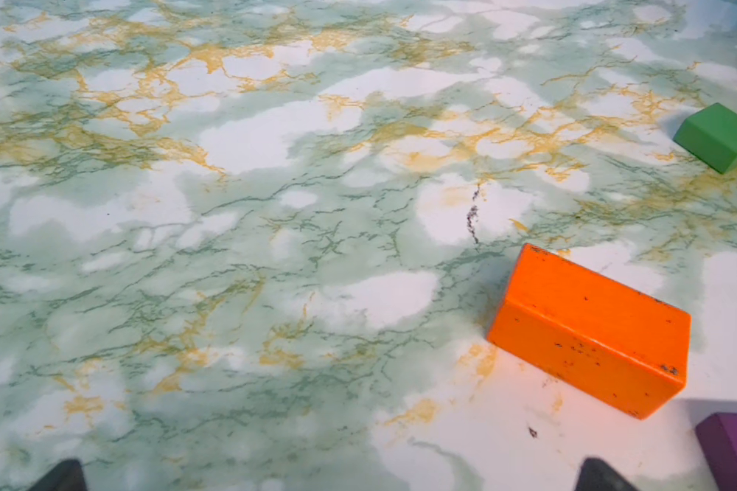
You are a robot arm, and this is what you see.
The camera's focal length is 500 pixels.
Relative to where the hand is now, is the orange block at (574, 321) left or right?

right

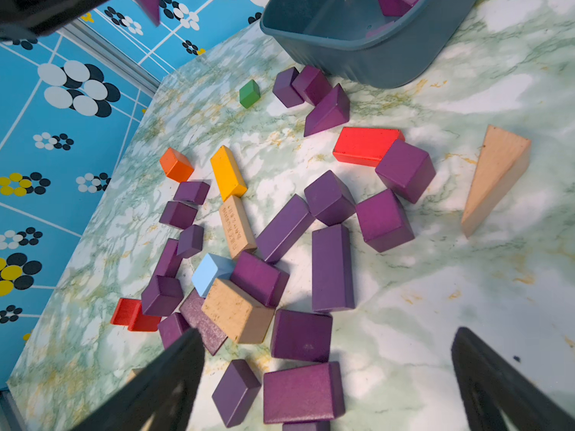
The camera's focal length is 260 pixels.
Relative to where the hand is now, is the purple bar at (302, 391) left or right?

left

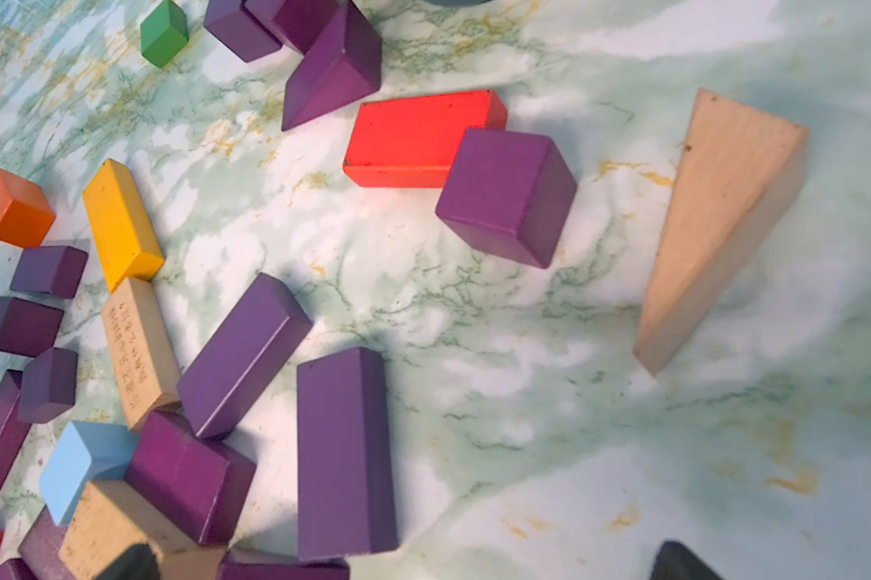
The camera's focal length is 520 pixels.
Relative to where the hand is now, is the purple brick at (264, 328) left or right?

left

